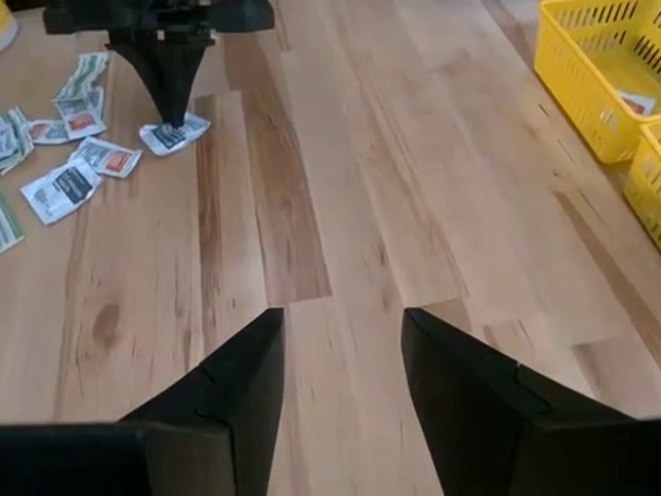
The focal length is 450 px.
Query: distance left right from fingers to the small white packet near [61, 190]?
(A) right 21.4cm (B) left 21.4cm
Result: B
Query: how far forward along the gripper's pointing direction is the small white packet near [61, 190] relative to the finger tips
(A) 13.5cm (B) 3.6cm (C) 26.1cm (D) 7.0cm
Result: C
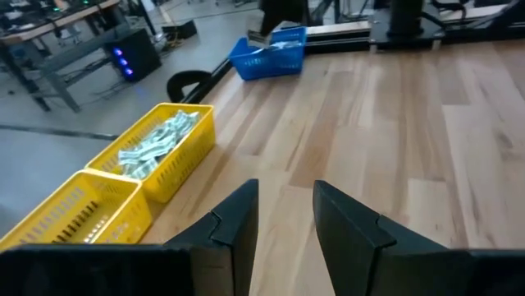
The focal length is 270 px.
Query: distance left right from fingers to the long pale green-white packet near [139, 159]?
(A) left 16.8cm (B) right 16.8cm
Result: A
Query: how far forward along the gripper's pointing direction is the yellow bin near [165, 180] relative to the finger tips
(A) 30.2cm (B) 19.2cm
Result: B
